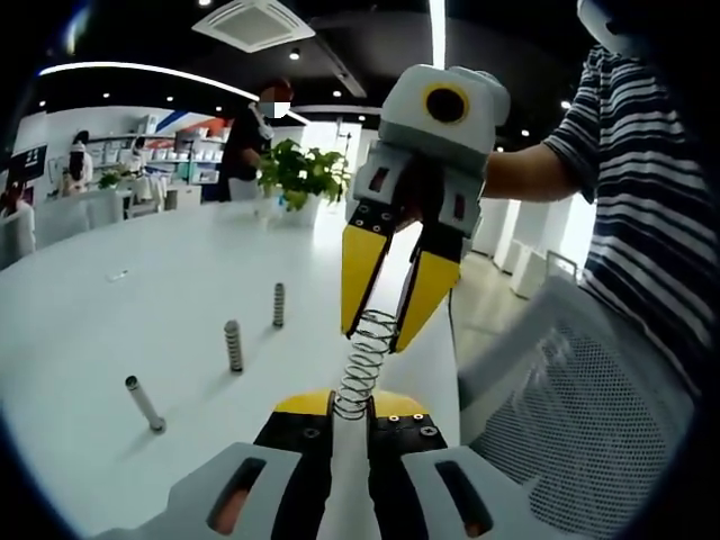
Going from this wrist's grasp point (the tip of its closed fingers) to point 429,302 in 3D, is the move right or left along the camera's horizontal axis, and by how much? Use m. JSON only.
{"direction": "right", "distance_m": 0.026}

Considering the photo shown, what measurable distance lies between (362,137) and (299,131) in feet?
5.365

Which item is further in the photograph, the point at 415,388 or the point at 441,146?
the point at 415,388

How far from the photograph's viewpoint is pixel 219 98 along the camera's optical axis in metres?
3.339

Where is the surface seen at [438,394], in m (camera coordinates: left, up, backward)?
(-0.087, -0.123, -0.222)

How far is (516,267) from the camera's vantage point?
3.705m

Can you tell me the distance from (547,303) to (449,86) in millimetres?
226

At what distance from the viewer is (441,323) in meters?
0.365

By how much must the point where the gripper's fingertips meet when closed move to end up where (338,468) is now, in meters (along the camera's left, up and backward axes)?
(0.017, -0.081, -0.018)

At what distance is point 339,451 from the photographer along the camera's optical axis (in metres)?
0.149

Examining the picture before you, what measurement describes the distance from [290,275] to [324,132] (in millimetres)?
5846

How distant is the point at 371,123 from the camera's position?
4770 millimetres

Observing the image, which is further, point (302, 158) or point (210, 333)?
point (302, 158)

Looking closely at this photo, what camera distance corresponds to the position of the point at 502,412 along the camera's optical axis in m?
0.186

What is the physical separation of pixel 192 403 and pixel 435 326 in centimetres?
33.7

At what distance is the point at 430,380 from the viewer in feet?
0.788

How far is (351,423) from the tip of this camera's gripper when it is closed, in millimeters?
90

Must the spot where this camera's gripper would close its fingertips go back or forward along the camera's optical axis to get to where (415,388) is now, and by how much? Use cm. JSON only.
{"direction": "forward", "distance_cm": 11.2}

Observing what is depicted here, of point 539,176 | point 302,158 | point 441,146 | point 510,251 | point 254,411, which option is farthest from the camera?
point 510,251

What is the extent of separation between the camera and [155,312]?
0.238m

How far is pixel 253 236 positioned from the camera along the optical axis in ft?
2.063

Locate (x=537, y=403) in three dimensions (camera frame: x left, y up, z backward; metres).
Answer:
(-0.176, -0.121, -0.158)

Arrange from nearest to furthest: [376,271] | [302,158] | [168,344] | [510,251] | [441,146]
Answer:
[376,271], [441,146], [168,344], [302,158], [510,251]

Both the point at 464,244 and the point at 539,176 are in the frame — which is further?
the point at 539,176

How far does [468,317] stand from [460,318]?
0.126m

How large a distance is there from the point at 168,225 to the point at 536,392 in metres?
0.996

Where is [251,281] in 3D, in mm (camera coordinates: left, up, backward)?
(180, -5, -381)
